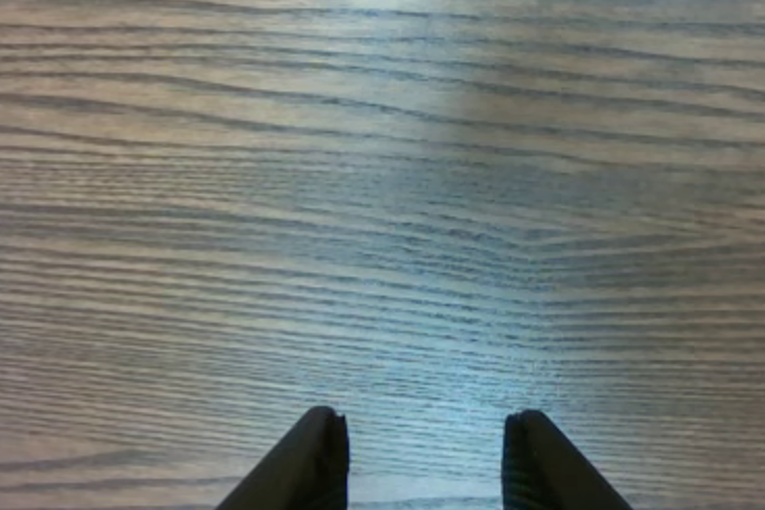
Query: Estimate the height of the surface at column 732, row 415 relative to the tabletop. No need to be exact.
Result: Measured up from the tabletop, the surface at column 732, row 415 is at 0.00 metres.
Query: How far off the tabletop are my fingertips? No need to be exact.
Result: To bring its tips level with the tabletop, the hand must descend 0.10 metres.
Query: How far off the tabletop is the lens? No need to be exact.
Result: The lens's height over the tabletop is 0.18 metres.
